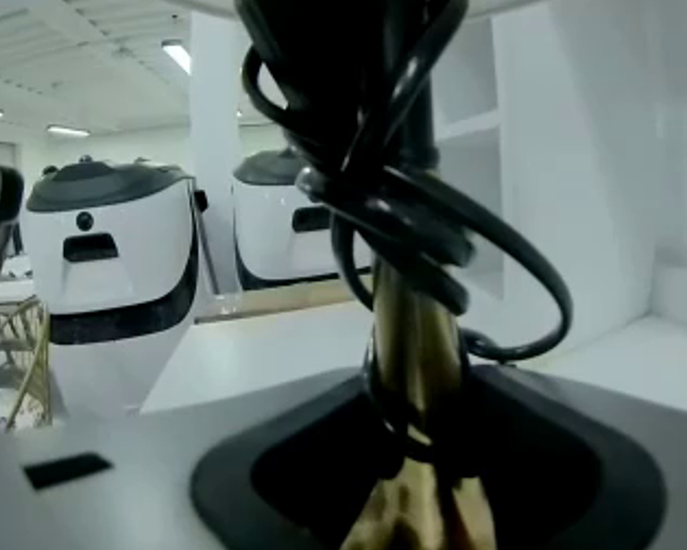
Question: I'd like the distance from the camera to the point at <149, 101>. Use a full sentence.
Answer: Seen from the camera, the point at <149, 101> lies at a depth of 3751 millimetres.

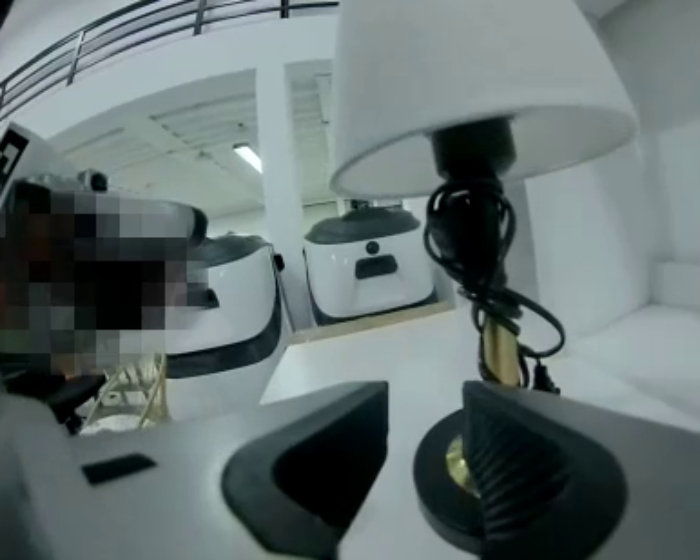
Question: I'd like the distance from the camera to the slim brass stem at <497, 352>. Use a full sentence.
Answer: Seen from the camera, the slim brass stem at <497, 352> lies at a depth of 133 millimetres.

